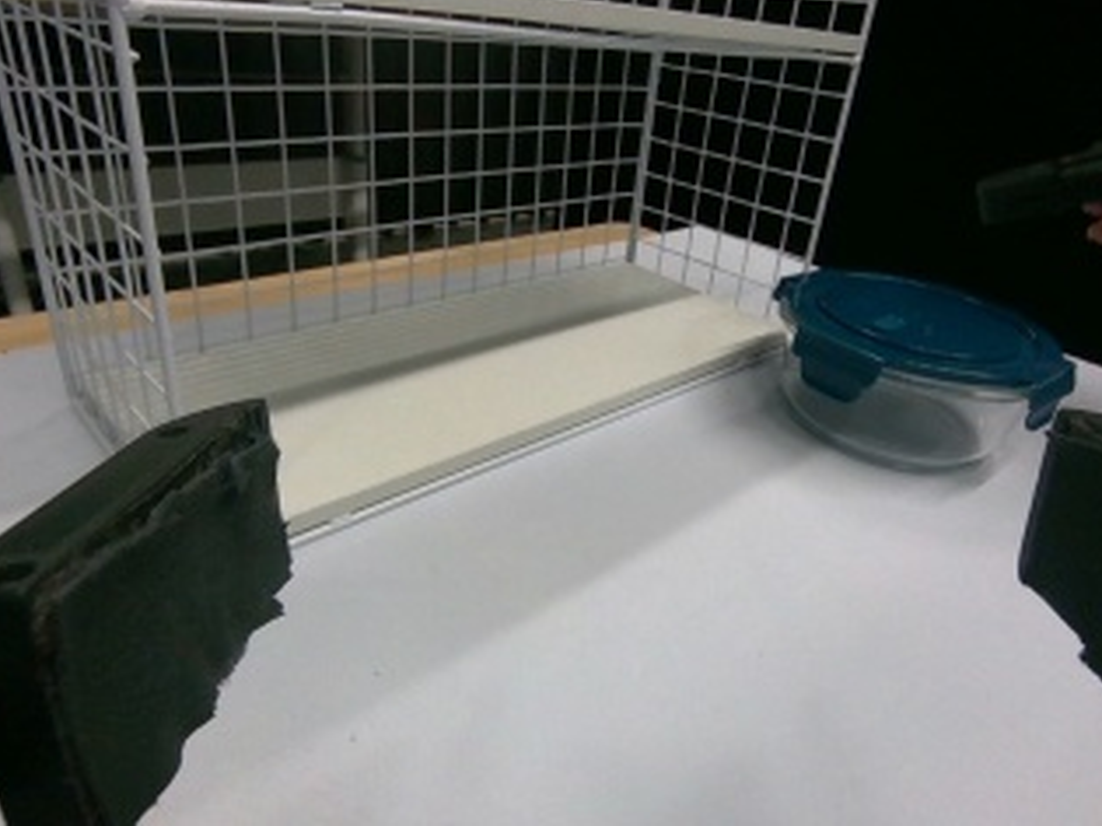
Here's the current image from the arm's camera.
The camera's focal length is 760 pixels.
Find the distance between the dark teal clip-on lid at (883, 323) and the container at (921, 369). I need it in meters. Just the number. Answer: 0.046
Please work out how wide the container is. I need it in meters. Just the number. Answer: 0.138
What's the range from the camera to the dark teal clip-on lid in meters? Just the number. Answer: 0.395
